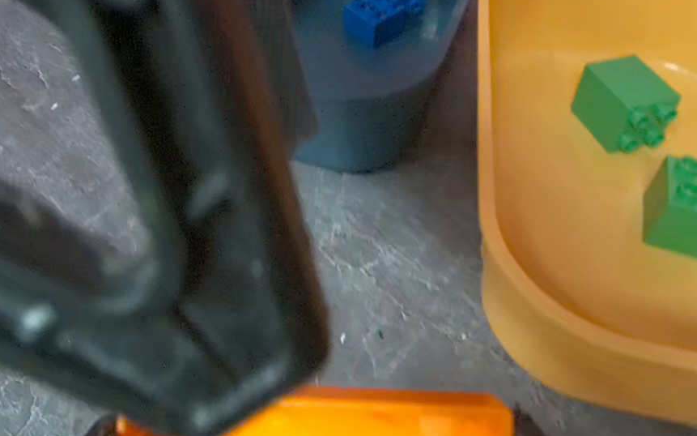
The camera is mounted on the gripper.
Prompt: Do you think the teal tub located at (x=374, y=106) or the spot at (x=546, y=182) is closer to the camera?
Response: the teal tub located at (x=374, y=106)

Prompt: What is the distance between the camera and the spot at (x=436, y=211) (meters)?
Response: 0.299 m

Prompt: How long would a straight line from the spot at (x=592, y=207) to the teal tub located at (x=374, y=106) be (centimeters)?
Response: 12.6 cm

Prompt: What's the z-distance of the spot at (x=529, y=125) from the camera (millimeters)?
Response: 331 mm

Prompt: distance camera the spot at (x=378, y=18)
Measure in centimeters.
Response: 36.9 cm

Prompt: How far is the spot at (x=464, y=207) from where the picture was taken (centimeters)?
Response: 30.2 cm

